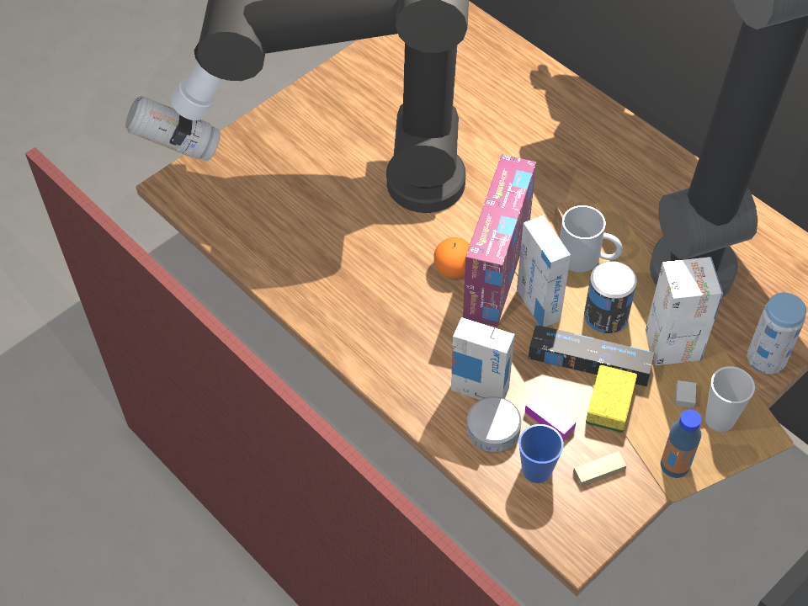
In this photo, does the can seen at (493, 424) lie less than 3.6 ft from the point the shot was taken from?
No
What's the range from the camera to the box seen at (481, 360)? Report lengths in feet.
It's 6.5 ft away.
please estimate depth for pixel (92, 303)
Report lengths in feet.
I'd say 7.8 ft.
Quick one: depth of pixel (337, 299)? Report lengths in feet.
Around 7.2 ft.
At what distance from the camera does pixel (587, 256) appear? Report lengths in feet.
It's roughly 7.1 ft from the lens.
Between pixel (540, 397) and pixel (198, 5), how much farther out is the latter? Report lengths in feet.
5.2 ft farther.
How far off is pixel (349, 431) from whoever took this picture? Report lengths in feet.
9.2 ft.
